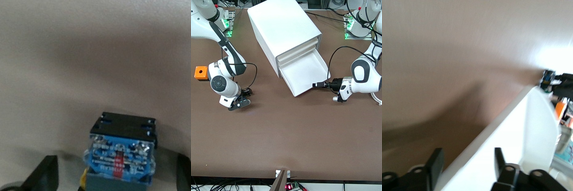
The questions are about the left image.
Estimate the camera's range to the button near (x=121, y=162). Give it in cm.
12.1
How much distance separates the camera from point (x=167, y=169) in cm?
14.7
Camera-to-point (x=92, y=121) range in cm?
14.9
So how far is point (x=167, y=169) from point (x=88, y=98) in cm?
6.6
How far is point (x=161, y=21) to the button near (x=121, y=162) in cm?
7.6
